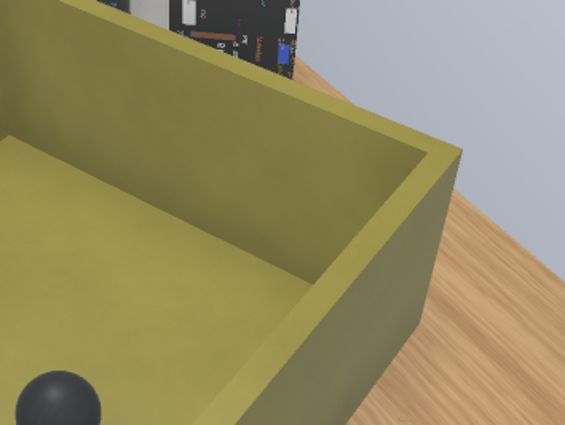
Q1. How far is the ball at (58, 413) to the surface at (430, 272)? Give it in inches. Round it. Just the number.
A1. 8

Q2. Need the closer of the surface at (72, 253) and the ball at (58, 413) to the camera.
A2. ball at (58, 413)

Q3. please estimate depth for the surface at (235, 181)
Give it in inches. Round it. Just the number.
A3. 22

Q4. Please give distance of the surface at (428, 0) from the surface at (72, 253). Give it in inches. Round it. Just the number.
A4. 18

Q5. I need to know: is the surface at (190, 139) over 40 inches from the camera?
A5. No

Q6. Distance from camera to the surface at (118, 414): does it exceed 40 inches?
A6. No

